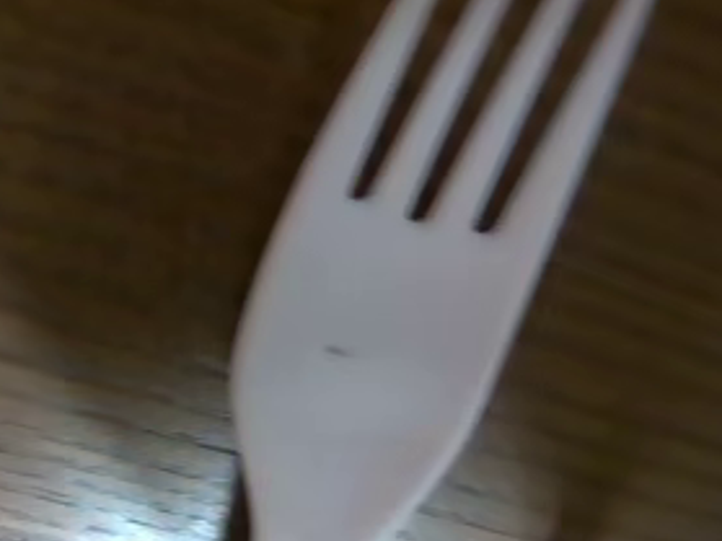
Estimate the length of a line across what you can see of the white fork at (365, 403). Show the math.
Real size ≈ 2.6 cm
Edges: (235, 349), (462, 444)
Size in pixels = √((462 - 235)² + (444 - 349)²) = 246 px
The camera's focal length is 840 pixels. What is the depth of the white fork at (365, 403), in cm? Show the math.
Distance = focal length × real size / size in pixels = 840 × 2.6 / 246 = 8.9 cm
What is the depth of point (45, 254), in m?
0.083
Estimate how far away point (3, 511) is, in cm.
9.5
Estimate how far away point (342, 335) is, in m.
0.086
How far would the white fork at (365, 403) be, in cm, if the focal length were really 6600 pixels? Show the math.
Distance = focal length × real size / size in pixels = 6600 × 2.6 / 246 = 69.8 cm
